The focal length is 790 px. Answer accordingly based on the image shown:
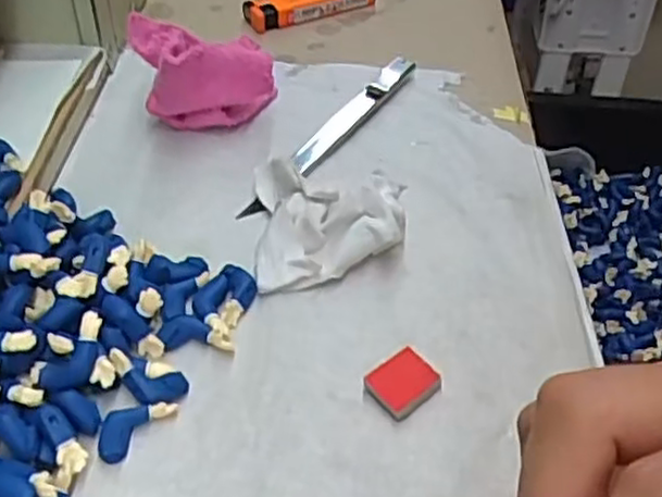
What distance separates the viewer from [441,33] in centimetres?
44.4

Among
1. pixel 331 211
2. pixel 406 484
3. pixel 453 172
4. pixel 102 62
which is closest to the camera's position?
pixel 406 484

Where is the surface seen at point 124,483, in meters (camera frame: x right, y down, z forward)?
(-0.065, 0.074, 0.248)

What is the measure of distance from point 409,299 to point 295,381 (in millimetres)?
59

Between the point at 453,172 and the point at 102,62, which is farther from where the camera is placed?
the point at 102,62

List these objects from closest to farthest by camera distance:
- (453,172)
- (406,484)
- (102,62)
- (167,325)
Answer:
(406,484) → (167,325) → (453,172) → (102,62)

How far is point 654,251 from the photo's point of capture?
0.67 m

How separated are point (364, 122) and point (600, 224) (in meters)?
0.37

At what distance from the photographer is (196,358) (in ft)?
0.93

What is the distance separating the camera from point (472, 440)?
0.857ft

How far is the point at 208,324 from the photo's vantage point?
0.29 m

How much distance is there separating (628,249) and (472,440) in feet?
1.50

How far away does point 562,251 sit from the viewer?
1.064ft

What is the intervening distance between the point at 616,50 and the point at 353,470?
1.20 meters

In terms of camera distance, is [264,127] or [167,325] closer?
[167,325]

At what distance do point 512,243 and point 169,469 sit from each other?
0.17 m

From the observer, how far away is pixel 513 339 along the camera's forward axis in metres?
0.29

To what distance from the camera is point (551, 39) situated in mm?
1259

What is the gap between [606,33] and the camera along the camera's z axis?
4.105 feet

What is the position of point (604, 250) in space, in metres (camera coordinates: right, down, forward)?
(0.231, 0.002, 0.665)

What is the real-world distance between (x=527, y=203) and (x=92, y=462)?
206 millimetres

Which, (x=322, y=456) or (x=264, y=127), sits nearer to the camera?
(x=322, y=456)

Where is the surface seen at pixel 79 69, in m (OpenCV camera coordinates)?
(-0.122, -0.087, 0.380)
